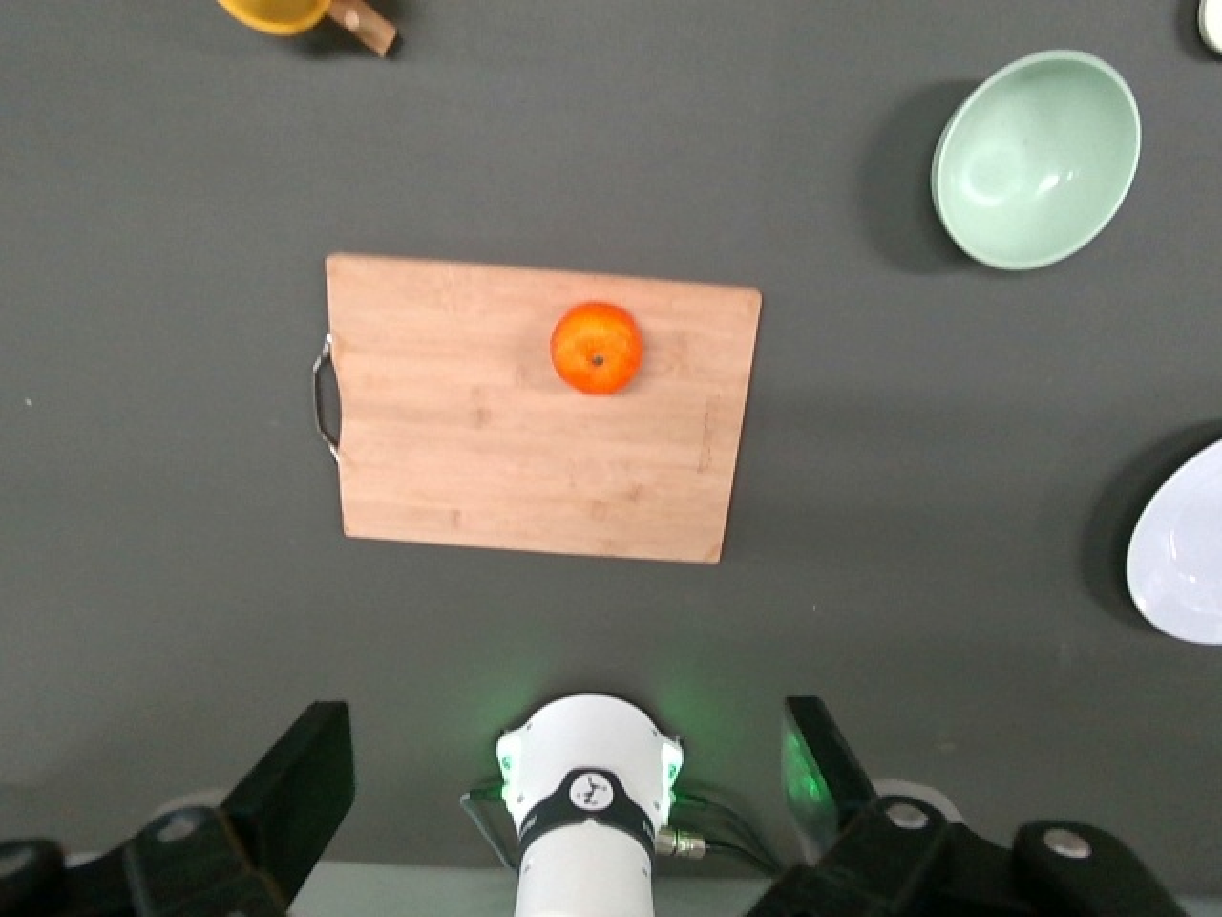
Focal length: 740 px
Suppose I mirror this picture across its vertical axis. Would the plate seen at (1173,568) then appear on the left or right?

left

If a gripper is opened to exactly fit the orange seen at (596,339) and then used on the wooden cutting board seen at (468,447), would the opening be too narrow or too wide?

too narrow

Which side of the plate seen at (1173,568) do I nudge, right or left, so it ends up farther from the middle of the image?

left

